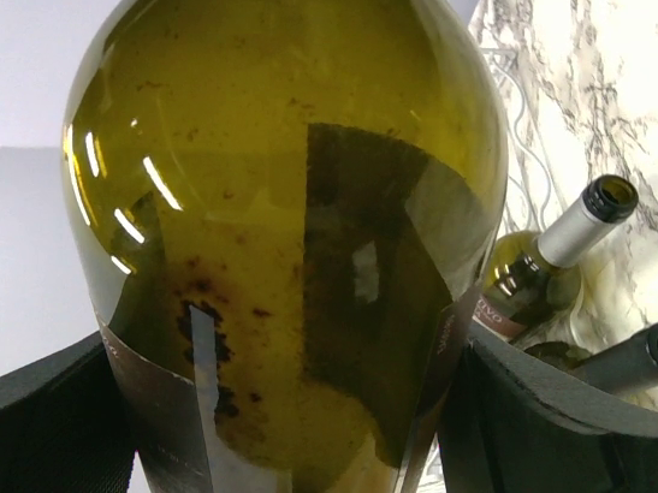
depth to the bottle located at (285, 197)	6.1 cm
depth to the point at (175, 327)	6.9 cm
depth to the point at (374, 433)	8.4 cm
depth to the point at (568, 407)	7.8 cm
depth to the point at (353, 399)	7.7 cm
